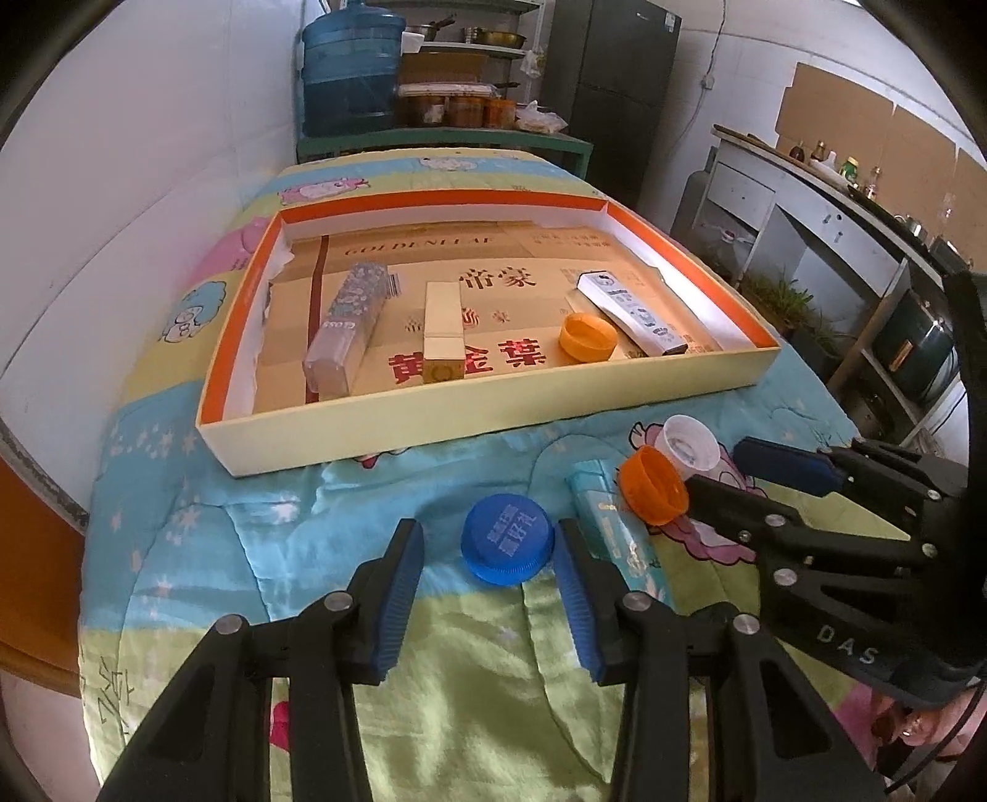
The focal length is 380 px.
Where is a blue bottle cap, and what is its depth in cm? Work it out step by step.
Pixel: (507, 546)
Edges: (499, 586), (515, 494)
Size in pixels = √((515 - 499)² + (586 - 494)²) = 93 px
Actual size ≈ 3.0 cm
Depth = focal length × actual size / size in pixels = 380 × 3.0 / 93 = 12.3 cm
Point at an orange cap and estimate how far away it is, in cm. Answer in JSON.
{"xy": [653, 488], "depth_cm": 12.5}
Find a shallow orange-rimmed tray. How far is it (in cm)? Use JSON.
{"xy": [493, 426], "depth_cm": 15.0}
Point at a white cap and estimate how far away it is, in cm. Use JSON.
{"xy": [690, 442], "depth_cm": 15.9}
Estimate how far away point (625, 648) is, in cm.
6.5
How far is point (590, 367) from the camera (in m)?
0.137
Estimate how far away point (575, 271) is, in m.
0.244
